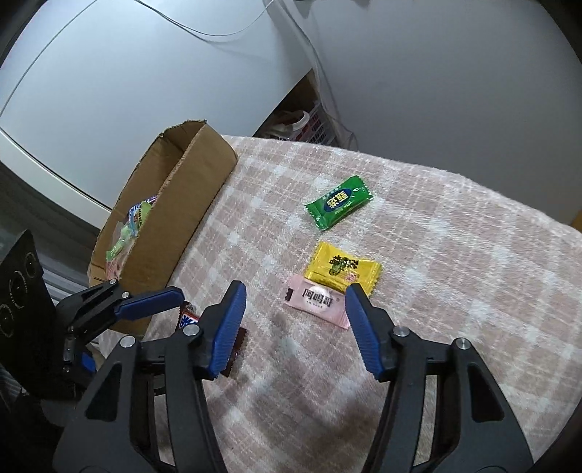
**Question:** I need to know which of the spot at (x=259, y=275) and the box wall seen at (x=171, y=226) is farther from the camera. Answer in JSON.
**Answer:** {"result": "box wall seen at (x=171, y=226)"}

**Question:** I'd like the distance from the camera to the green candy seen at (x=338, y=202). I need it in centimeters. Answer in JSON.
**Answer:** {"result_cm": 15.6}

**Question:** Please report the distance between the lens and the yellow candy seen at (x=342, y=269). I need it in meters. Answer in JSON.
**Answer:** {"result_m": 0.132}

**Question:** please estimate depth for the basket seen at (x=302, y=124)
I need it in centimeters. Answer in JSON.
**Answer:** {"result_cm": 62.2}

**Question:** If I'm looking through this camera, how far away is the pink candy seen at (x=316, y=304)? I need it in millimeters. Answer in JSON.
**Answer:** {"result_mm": 134}

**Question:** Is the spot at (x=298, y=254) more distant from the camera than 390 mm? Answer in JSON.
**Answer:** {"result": false}

